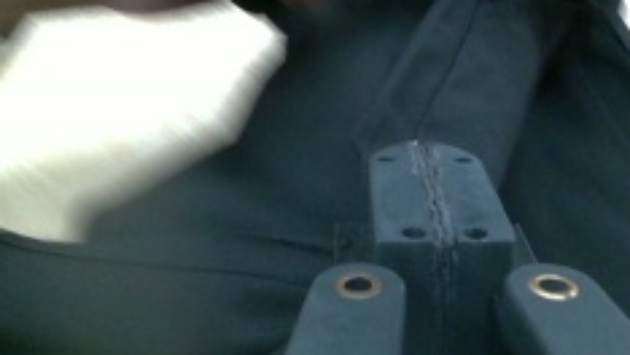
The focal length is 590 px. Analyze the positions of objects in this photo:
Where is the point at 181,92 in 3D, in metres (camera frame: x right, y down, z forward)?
(-0.077, -0.050, 0.348)

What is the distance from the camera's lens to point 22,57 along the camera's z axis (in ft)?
1.333

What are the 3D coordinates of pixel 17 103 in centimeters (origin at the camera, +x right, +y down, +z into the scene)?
(-17.9, -4.5, 36.9)

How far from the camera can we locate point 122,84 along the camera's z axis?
1.198 feet

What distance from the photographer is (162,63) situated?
1.230ft

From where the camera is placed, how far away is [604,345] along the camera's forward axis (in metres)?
0.059

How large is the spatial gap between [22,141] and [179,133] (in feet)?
0.300

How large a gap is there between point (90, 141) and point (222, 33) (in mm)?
112

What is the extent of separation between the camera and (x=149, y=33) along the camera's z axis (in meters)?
0.403

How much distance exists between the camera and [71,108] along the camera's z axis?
355 millimetres

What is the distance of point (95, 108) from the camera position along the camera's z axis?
351 millimetres

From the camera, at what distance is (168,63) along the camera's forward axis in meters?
0.374
